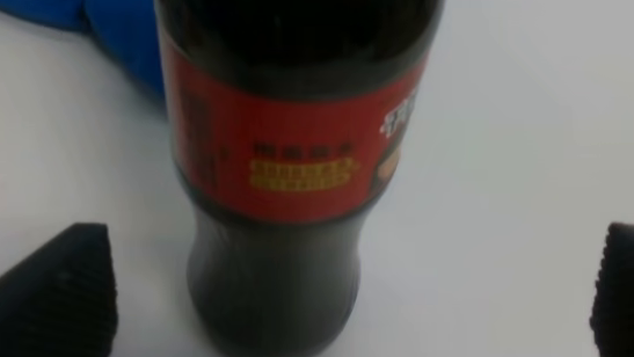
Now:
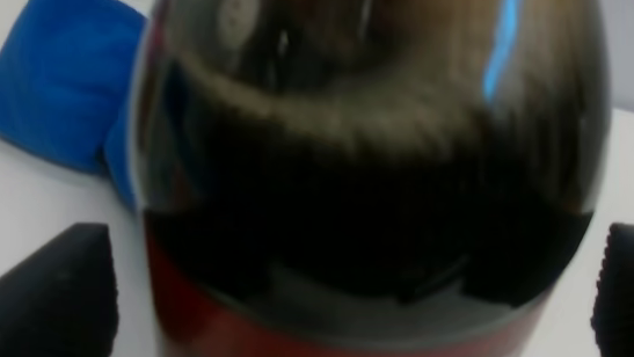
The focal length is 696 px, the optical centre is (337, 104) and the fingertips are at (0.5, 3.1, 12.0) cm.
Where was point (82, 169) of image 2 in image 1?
[64, 27]
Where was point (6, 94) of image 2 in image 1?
out of view
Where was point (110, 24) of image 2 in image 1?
out of view
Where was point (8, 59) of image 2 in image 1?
out of view
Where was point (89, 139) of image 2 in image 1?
[69, 0]
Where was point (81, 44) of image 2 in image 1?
out of view
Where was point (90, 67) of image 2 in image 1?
out of view
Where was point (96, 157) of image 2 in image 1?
[78, 15]
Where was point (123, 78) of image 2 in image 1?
out of view
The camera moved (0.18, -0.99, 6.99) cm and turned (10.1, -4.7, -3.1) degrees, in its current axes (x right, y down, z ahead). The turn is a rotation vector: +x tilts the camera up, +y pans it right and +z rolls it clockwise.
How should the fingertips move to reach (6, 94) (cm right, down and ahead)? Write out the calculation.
In image 1: out of view, so can't triangulate
Depth by eye ≈ 30.4 cm
Right of the camera ≈ -14.3 cm
Down from the camera ≈ -0.5 cm
Offset = (right, down, depth) - fingertips = (-14.3, -0.5, 30.4) - (0.5, 3.1, 12.0) = (-14.8, -3.6, 18.4) cm
Would the fingertips close on that exact spot? no
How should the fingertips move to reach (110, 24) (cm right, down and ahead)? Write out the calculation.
In image 1: out of view, so can't triangulate
Depth by eye ≈ 30.7 cm
Right of the camera = (x - centre x) · depth / focal length = (110 - 337) · 30.7 / 696 = -10.0 cm
Down from the camera = (y - centre y) · depth / focal length = (24 - 104) · 30.7 / 696 = -3.5 cm
Offset = (right, down, depth) - fingertips = (-10.0, -3.5, 30.7) - (0.5, 3.1, 12.0) = (-10.5, -6.6, 18.7) cm
Would the fingertips close on that exact spot? no
